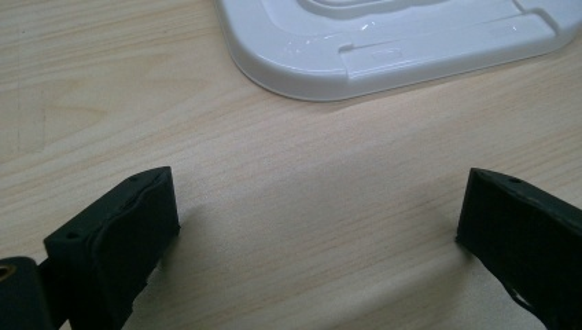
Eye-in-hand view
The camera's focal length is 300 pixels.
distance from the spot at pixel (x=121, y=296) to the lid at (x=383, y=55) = 117 millimeters
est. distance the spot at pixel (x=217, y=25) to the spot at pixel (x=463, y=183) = 126 millimeters
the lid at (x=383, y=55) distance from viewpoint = 119 millimeters
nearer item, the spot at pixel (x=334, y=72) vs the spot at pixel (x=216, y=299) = the spot at pixel (x=216, y=299)
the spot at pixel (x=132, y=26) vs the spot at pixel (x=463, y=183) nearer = the spot at pixel (x=463, y=183)
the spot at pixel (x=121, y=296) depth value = 65 millimeters
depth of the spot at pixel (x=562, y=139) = 112 millimeters
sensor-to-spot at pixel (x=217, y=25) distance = 141 millimeters
